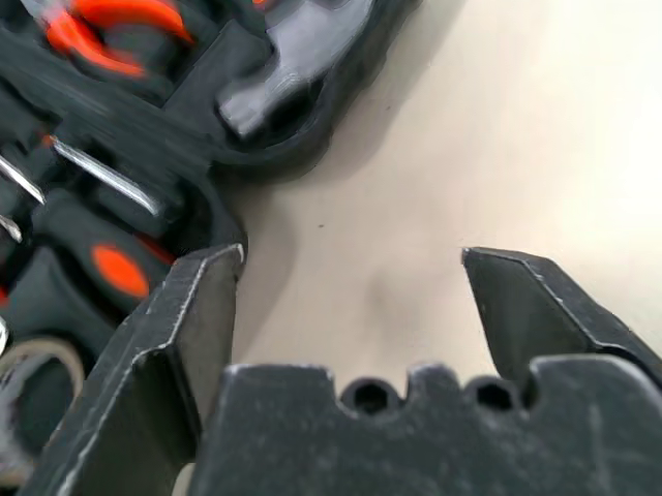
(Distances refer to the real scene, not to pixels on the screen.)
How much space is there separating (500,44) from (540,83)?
0.023 metres

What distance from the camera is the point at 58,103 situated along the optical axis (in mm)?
182

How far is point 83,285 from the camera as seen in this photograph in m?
0.153

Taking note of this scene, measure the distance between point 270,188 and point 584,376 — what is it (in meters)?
0.134

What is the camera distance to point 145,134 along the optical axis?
0.536 ft

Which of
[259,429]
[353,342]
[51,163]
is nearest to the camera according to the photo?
[259,429]

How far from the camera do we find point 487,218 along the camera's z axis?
14.2cm

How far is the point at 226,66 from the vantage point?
16.9 cm

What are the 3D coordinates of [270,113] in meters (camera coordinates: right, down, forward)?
(-0.023, -0.053, 0.163)

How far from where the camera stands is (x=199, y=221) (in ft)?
0.540

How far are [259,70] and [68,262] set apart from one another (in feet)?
0.350

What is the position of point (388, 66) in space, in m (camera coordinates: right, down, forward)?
(0.025, -0.073, 0.168)

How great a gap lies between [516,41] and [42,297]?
0.684ft

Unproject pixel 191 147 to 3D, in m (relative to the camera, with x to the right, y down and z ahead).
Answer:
(-0.053, -0.038, 0.159)

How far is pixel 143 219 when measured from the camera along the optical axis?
0.521ft

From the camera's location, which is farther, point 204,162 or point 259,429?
point 204,162

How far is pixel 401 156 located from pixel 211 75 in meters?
0.085

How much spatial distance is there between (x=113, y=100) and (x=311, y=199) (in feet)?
0.314

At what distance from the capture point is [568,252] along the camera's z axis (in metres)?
0.133

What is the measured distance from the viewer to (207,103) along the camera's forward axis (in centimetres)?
16.7

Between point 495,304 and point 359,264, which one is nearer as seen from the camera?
point 495,304

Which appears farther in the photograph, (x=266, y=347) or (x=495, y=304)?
(x=266, y=347)

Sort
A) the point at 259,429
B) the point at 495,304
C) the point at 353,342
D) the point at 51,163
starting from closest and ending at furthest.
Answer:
the point at 259,429, the point at 495,304, the point at 353,342, the point at 51,163
